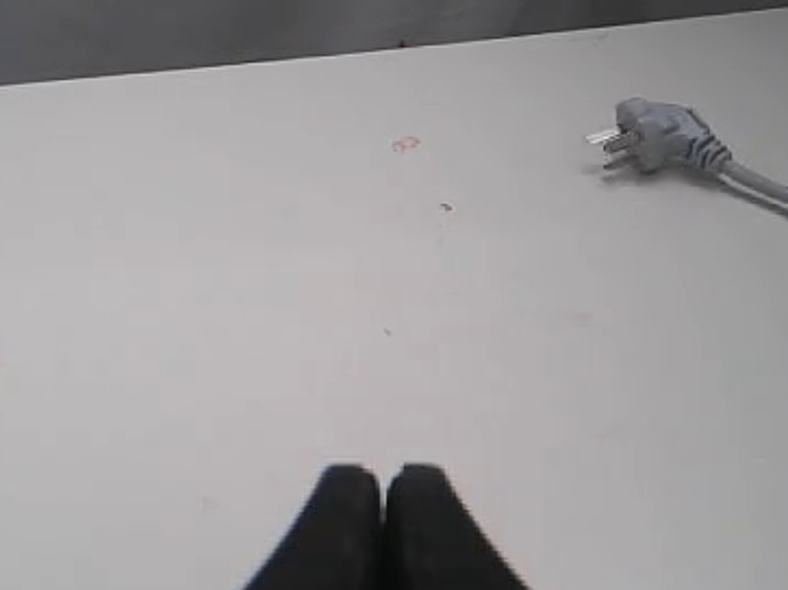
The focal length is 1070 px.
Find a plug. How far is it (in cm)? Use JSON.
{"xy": [652, 137], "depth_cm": 50.7}
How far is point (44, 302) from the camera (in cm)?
46.9
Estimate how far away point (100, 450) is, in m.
0.39
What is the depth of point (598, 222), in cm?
48.6
